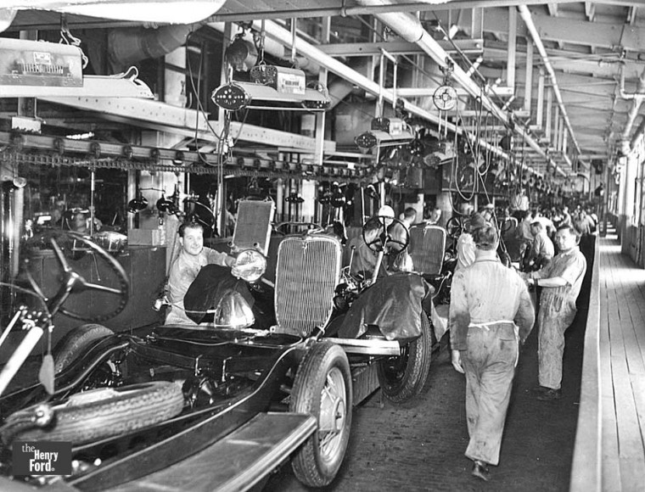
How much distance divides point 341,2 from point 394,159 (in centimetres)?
775

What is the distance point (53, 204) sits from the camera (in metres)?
9.71

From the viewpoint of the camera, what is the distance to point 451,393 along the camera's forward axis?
7164mm

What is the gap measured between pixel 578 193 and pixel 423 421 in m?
37.9

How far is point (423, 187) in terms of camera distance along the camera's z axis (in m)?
17.3

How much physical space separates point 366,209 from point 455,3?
10.7m

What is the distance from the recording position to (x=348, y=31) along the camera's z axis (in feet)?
48.7

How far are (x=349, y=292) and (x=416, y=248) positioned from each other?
4285mm

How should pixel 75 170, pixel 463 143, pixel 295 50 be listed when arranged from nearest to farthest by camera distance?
1. pixel 295 50
2. pixel 75 170
3. pixel 463 143

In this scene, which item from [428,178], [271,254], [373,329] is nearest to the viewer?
[373,329]

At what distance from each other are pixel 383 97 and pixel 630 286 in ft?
22.2

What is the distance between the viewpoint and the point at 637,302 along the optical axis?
12.3m

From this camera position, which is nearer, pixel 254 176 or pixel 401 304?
pixel 401 304

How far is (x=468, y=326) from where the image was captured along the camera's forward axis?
17.6 ft

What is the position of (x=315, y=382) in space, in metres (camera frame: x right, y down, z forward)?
(-0.04, 0.77, 4.18)

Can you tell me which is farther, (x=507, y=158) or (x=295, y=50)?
(x=507, y=158)

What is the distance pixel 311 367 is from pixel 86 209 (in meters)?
6.64

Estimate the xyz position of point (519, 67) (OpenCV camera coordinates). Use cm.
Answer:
(452, -409, 1683)

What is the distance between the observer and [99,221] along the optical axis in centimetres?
1052

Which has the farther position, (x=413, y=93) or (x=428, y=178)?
(x=428, y=178)

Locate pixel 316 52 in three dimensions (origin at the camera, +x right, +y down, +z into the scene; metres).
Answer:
(-0.08, -2.30, 8.71)

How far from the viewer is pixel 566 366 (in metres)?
8.54

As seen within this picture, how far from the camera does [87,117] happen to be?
37.0 ft
